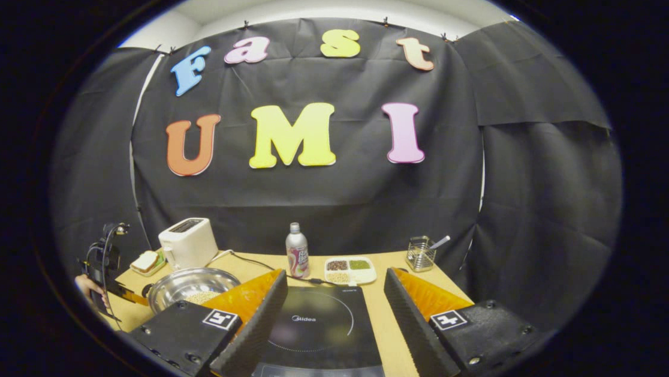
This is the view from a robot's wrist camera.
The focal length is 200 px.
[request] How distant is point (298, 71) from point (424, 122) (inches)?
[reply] The distance is about 25.6 in.
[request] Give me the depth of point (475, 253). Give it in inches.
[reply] Close to 29.3 in.
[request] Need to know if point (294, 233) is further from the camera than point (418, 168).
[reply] no
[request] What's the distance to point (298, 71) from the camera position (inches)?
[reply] 29.7 in from the camera.
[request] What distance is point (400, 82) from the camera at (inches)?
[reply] About 29.7 in.
